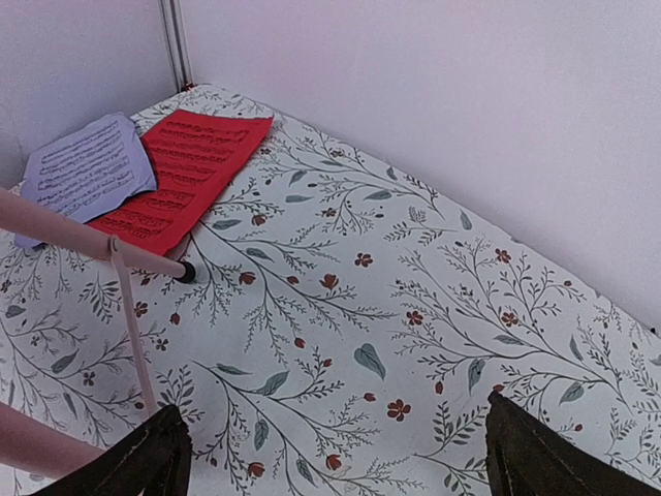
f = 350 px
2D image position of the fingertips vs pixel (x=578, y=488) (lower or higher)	Higher.
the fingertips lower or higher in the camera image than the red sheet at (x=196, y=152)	Lower.
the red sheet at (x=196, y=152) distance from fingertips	43 centimetres.
